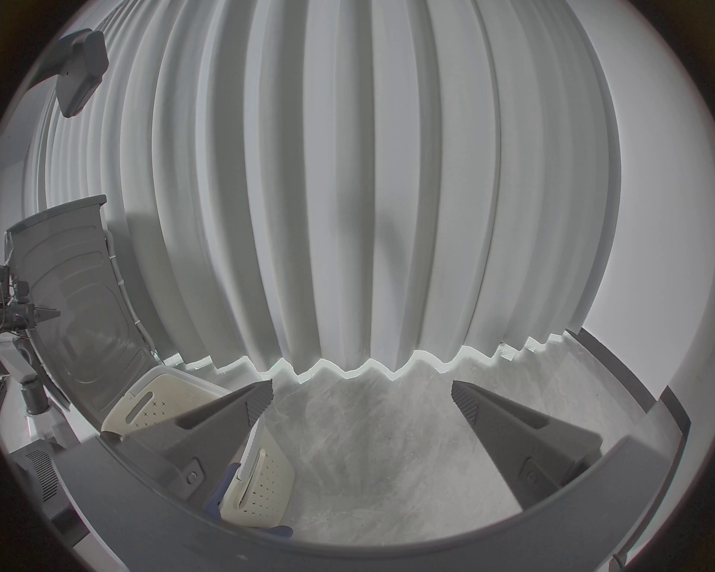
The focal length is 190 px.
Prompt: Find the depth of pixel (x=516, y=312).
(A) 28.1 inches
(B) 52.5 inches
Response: A

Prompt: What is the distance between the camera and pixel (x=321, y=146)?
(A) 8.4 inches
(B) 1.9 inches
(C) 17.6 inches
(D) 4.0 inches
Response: C

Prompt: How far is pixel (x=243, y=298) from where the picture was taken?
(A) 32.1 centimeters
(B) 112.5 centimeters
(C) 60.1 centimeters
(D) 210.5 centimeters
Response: C

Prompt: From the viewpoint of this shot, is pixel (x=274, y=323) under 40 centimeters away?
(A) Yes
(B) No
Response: B

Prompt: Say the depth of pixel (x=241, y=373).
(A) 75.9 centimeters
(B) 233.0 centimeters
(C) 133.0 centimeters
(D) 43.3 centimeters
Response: A

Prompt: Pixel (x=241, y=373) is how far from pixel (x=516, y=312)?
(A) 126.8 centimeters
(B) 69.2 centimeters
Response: A

